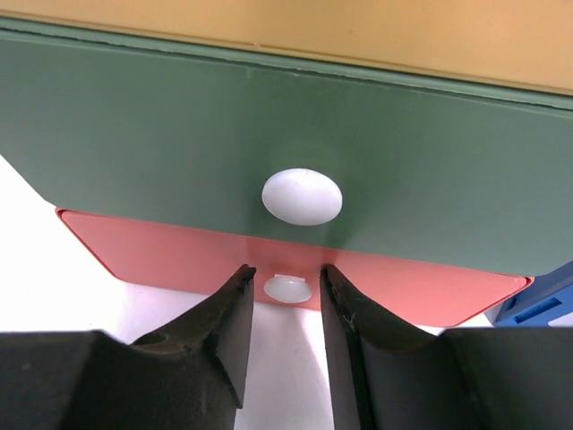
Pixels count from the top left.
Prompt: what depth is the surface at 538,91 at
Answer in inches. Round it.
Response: 3 in

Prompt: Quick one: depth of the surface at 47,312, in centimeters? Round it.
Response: 18 cm

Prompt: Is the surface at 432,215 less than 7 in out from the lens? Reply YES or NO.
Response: YES

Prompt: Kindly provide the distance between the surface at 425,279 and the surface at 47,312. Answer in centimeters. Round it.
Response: 19 cm

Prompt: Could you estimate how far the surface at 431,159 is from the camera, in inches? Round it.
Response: 3 in

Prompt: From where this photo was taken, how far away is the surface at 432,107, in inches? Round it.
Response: 3 in

